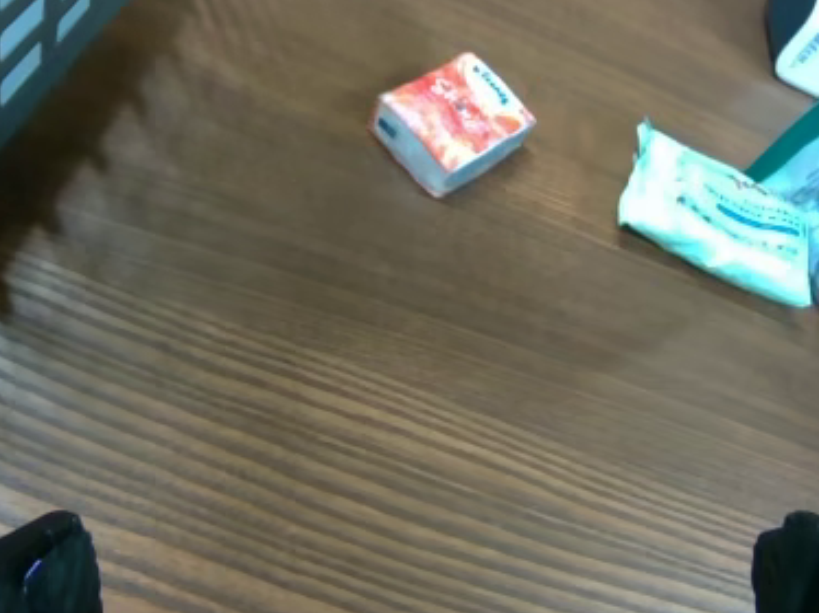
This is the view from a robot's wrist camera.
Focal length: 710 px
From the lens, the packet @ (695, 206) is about 39.0 cm away.
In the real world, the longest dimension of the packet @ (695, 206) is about 11.0 cm.
